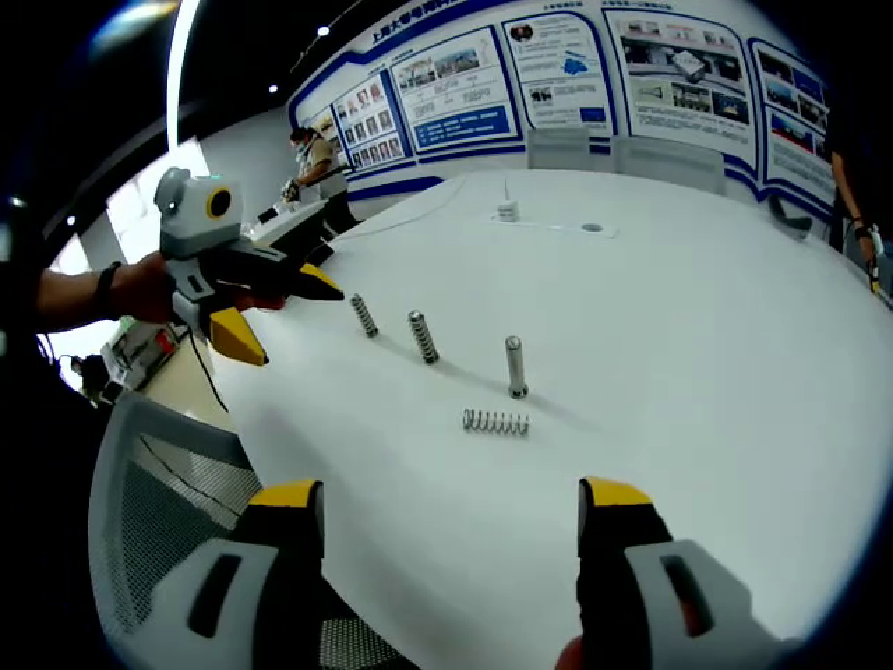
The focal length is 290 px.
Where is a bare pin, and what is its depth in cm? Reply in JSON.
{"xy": [515, 365], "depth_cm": 21.6}
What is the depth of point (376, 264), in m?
0.540
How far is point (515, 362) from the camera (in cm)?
21.4
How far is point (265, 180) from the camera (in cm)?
326.9
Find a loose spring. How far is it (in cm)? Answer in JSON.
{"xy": [498, 419], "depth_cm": 22.9}
